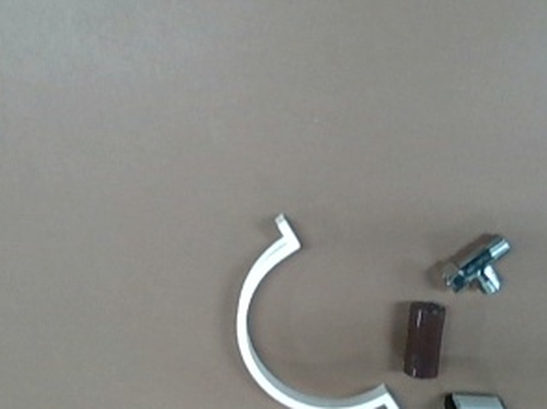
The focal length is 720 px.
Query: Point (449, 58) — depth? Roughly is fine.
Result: approximately 585 millimetres
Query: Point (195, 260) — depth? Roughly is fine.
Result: approximately 602 millimetres
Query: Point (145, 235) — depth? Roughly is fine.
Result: approximately 598 millimetres
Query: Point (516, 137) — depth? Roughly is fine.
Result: approximately 594 millimetres
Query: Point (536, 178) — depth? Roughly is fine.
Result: approximately 599 millimetres
